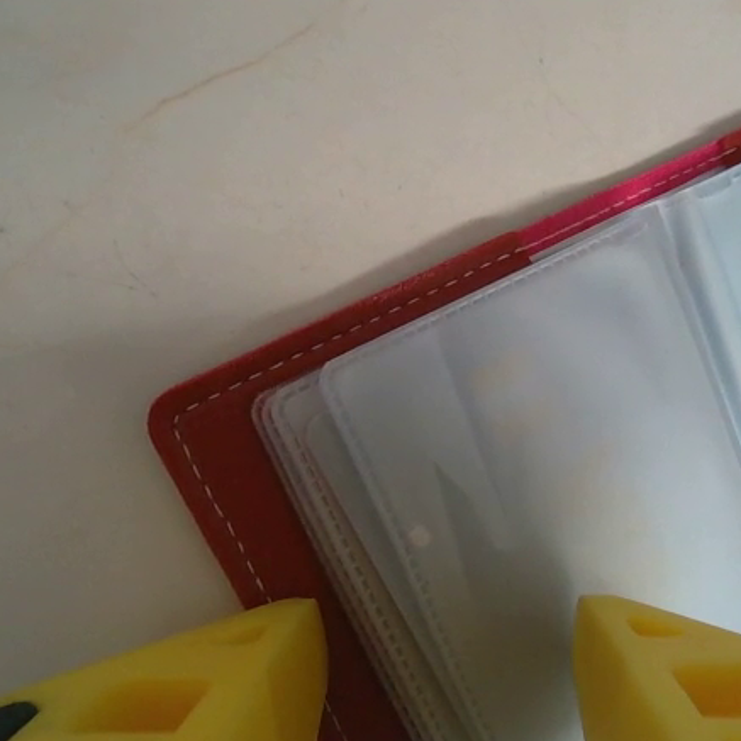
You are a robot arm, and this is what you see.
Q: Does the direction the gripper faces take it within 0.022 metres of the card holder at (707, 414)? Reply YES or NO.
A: NO
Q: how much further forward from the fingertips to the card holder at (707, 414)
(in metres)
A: around 0.032 metres
